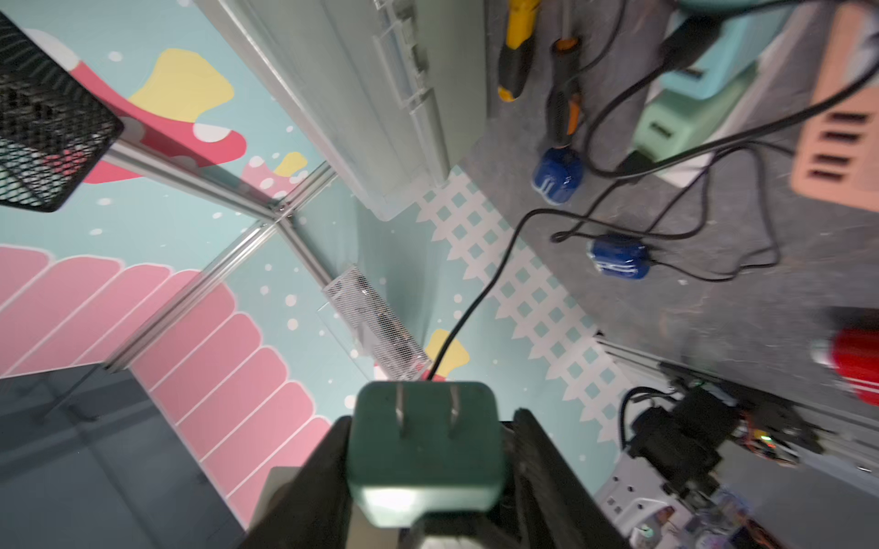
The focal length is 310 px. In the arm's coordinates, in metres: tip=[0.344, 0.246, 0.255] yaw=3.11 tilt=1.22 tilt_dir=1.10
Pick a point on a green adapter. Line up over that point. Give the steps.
Green adapter: pixel (679, 121)
Spot straight below the gripper: right of the picture
Offset right in the picture: about -0.016 m
Offset up in the picture: about -0.046 m
Picture right, in the arm's axes = (cos(yaw), sin(yaw)) = (cos(3.11), sin(3.11)) = (-1.000, 0.032)
Picture up, in the arm's axes = (-sin(yaw), cos(yaw)) = (-0.032, -1.000)
Move = offset right * picture right + offset up * picture up = -0.016 * (-1.000, 0.032) + (-0.046) * (-0.032, -1.000) = (0.017, 0.045) m
Goal = tip + move = (0.344, 0.246) + (0.017, 0.045) = (0.361, 0.291) m
Length of the move = sqrt(0.017^2 + 0.045^2) = 0.048 m
Lined up to begin with (within 0.02 m)? 0.048 >= 0.02, so no
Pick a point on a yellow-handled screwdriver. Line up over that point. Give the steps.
Yellow-handled screwdriver: pixel (517, 52)
Spot straight below the gripper: right of the picture
Offset right in the picture: about -0.143 m
Offset up in the picture: about -0.171 m
Picture right, in the arm's axes = (cos(yaw), sin(yaw)) = (cos(3.11), sin(3.11)) = (-1.000, 0.032)
Picture up, in the arm's axes = (-sin(yaw), cos(yaw)) = (-0.032, -1.000)
Move = offset right * picture right + offset up * picture up = -0.143 * (-1.000, 0.032) + (-0.171) * (-0.032, -1.000) = (0.148, 0.166) m
Goal = tip + move = (0.344, 0.246) + (0.148, 0.166) = (0.492, 0.412) m
Length of the move = sqrt(0.148^2 + 0.166^2) = 0.222 m
Lined up to begin with (within 0.02 m)? 0.222 >= 0.02, so no
